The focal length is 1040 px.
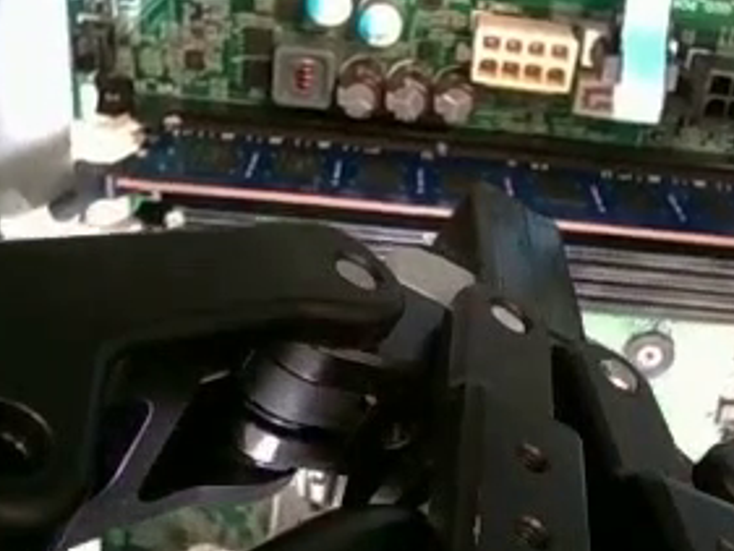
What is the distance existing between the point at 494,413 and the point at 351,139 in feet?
0.352

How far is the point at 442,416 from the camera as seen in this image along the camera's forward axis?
3.85 inches

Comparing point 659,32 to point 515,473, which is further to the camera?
point 659,32

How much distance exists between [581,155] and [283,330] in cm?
11.3

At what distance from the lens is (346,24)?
0.194m

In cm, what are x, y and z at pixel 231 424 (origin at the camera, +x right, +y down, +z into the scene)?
(-1.4, 1.5, 10.8)

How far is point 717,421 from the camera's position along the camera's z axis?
23.4 cm

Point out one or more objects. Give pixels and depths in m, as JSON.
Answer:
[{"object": "ram", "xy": [387, 176], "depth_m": 0.184}]

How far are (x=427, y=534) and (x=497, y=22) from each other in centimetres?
12.3

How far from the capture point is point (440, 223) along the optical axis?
0.191 metres

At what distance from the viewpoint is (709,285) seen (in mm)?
212

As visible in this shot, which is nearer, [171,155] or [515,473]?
[515,473]

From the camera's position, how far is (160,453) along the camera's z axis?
0.332 feet

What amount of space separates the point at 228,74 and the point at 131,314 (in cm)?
12.1

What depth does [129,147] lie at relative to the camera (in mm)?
192

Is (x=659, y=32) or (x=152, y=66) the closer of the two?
(x=659, y=32)

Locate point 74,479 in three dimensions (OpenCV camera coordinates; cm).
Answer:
(-2.0, 1.4, 7.2)

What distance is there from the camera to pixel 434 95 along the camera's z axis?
19.2 centimetres
